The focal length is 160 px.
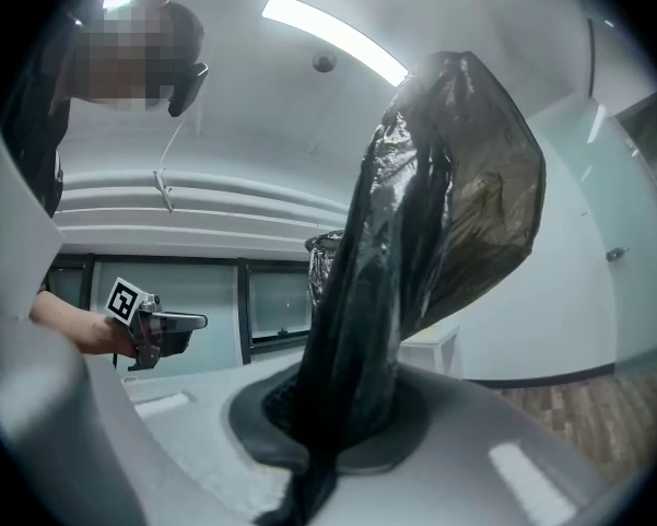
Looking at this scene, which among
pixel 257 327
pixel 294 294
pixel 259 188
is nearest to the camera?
pixel 259 188

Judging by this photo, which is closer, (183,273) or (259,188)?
(259,188)

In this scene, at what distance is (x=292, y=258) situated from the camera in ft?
6.346

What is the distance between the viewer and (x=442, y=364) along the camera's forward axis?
1.135m

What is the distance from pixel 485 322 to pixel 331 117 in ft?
9.743

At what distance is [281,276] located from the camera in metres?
1.998

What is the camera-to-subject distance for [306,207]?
1523 mm

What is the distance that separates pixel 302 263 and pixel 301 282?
263mm

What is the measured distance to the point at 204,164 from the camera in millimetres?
1445

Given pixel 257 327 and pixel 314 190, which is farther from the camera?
pixel 314 190

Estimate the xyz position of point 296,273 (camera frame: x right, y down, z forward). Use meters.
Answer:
(-0.408, 0.140, 2.098)

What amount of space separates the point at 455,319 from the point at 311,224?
6.391 feet

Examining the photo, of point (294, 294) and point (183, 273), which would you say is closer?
point (183, 273)

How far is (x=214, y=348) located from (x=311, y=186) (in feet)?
7.256

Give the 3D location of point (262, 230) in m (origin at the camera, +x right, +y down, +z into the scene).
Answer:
(-0.656, -0.329, 1.584)

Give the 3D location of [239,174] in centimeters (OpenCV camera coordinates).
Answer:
(-102.2, -102.1, 166.1)

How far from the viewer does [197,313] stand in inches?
53.83

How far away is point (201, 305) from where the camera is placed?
1.410 m

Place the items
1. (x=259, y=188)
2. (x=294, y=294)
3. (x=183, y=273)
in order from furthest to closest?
1. (x=294, y=294)
2. (x=183, y=273)
3. (x=259, y=188)

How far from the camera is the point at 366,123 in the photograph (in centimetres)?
180.7

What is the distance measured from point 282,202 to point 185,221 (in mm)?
912

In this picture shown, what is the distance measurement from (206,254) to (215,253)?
11.2cm

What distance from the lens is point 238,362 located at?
1.392m
